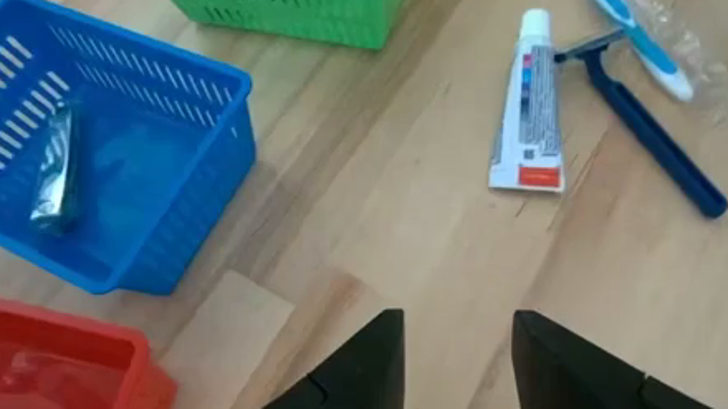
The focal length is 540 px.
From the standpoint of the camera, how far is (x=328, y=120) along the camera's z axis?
30.2cm

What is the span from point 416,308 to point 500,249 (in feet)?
0.164

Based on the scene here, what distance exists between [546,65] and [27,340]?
282 millimetres

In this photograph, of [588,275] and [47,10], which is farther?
[47,10]

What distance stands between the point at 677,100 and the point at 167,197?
0.256 metres

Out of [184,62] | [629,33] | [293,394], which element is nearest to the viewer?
[293,394]

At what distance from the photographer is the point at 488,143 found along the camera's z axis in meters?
0.280

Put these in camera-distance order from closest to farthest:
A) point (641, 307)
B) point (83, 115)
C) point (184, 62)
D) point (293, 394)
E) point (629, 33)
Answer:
point (293, 394), point (641, 307), point (184, 62), point (629, 33), point (83, 115)

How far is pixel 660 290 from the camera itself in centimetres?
23.2

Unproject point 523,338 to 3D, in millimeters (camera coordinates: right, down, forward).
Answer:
(29, 24, 92)

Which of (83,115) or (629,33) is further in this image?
(83,115)

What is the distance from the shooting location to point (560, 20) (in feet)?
1.012

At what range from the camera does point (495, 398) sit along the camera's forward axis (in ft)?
0.734

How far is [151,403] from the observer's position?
0.224 metres

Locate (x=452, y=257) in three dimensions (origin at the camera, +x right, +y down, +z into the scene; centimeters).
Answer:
(4.3, 2.6, 25.5)

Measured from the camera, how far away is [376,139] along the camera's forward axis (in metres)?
0.291

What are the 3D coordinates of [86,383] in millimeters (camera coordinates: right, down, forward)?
(-127, 83, 253)

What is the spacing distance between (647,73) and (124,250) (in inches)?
11.47

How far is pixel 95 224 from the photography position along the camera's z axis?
0.291 metres

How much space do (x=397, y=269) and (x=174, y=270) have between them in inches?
4.17

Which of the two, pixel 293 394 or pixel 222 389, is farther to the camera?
pixel 222 389

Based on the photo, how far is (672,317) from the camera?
0.741 ft

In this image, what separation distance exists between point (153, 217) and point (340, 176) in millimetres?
96
